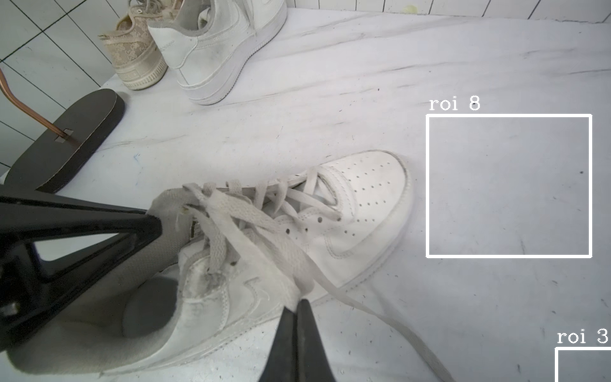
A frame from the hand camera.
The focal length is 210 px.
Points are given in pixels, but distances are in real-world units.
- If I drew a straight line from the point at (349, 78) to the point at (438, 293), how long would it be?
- About 0.282m, straight-line.
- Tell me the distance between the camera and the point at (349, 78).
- Approximately 0.324m.
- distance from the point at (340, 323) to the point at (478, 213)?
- Roughly 0.161m.
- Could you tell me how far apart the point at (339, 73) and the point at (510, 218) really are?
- Somewhere around 0.274m.
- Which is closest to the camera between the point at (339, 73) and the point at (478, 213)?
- The point at (478, 213) is nearer the lens.
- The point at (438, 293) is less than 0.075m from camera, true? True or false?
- False
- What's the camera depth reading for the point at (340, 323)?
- The camera is 0.183m from the point at (340, 323).
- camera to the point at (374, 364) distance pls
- Approximately 0.166m.
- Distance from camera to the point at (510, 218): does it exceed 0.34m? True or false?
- False
